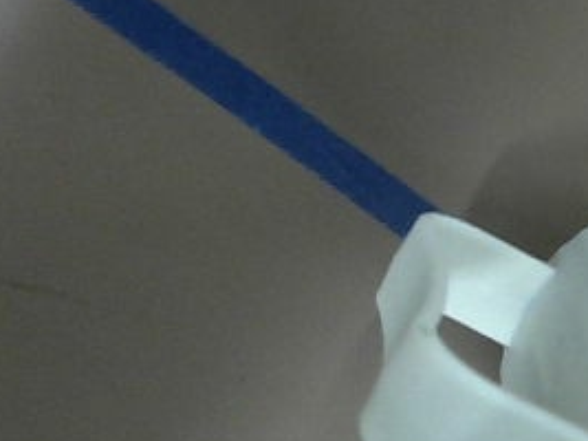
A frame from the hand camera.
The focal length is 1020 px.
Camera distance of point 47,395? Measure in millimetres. 231 mm.
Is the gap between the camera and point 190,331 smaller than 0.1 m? No.
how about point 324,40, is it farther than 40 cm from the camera No.
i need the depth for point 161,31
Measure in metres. 0.203 m.
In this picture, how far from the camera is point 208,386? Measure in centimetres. 22.7 cm.
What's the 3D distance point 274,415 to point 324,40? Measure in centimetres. 8.3 cm.
